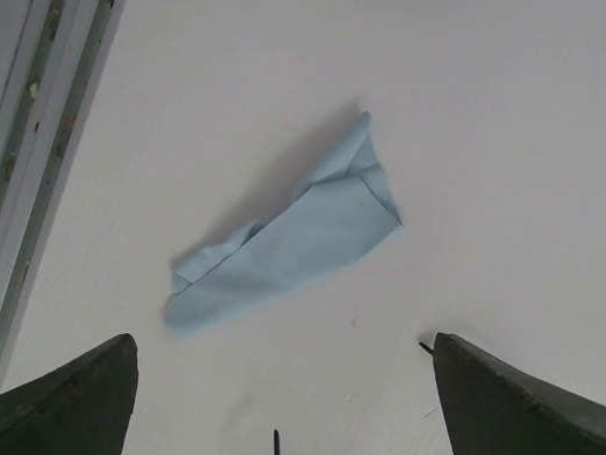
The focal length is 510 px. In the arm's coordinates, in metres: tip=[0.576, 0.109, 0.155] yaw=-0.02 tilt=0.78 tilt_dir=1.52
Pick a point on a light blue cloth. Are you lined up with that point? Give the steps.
Light blue cloth: pixel (283, 251)
Going straight down, the gripper lands at: (280, 294)
Offset right in the picture ≈ 0.002 m
Offset up in the picture ≈ 0.023 m
Picture right, in the arm's axes = (cos(yaw), sin(yaw)) = (cos(-0.02), sin(-0.02)) = (1.000, -0.020)
Picture up, in the arm's axes = (-sin(yaw), cos(yaw)) = (0.020, 1.000)
Move = offset right × picture right + offset up × picture up = 0.002 × (1.000, -0.020) + 0.023 × (0.020, 1.000) = (0.002, 0.023) m
Goal = tip + move = (0.576, 0.109) + (0.002, 0.023) = (0.578, 0.132) m
Distance to move = √(0.002² + 0.023²) = 0.023 m
Lined up (within 0.02 m)? 0.023 ≥ 0.02, so no
